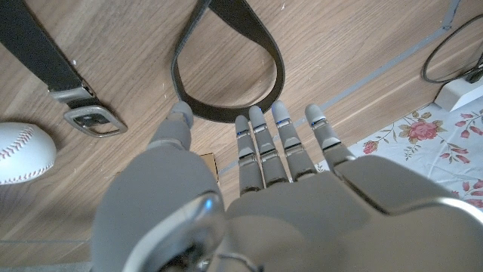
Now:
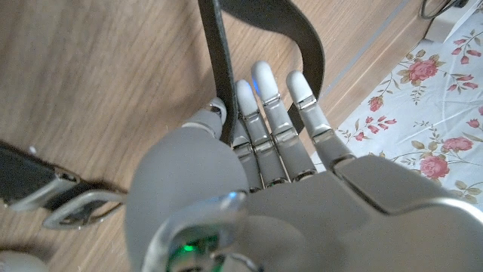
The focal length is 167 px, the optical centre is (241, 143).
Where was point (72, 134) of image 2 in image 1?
[99, 61]
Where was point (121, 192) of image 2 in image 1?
[120, 121]
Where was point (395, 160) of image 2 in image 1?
hidden
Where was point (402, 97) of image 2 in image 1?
[395, 149]
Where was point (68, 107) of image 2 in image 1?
[102, 43]
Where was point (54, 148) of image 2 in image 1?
[86, 67]
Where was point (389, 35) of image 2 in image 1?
[386, 85]
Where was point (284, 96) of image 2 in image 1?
hidden
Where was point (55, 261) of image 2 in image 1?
[61, 154]
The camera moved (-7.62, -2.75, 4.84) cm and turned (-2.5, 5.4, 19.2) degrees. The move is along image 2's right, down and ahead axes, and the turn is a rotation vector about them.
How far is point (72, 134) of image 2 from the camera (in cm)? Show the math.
Same point in image 1: (99, 61)
Lens distortion: small, but non-square pixels can throw off triangulation
Estimated depth ≈ 13.3 cm
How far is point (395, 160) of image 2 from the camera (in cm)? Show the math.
Same point in image 1: hidden, so can't triangulate
Estimated depth ≈ 44.8 cm
